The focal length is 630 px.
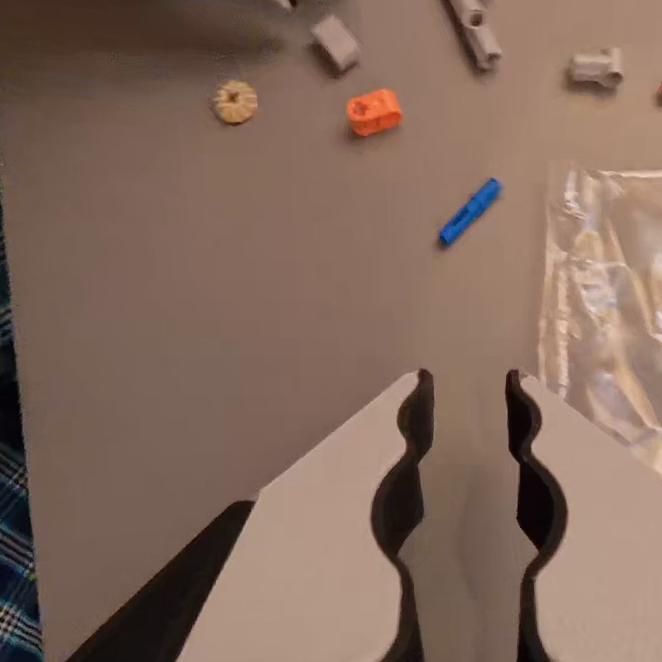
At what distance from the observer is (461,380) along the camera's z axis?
18.1 cm

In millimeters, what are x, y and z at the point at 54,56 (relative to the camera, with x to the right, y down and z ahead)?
(-81, -81, 241)

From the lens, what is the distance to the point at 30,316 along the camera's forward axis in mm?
216

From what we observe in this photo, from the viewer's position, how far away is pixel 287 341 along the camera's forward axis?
0.644ft

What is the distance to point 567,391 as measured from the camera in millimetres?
172

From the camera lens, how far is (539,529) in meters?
0.097

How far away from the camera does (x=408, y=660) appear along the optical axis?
0.218 feet

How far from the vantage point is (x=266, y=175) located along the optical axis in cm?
21.3

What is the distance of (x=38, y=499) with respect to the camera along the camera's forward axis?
19.8 cm

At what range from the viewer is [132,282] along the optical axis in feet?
0.697

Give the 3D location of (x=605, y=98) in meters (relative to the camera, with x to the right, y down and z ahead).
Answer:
(0.086, -0.070, 0.196)

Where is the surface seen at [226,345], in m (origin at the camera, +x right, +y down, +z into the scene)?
(-0.028, 0.007, 0.200)
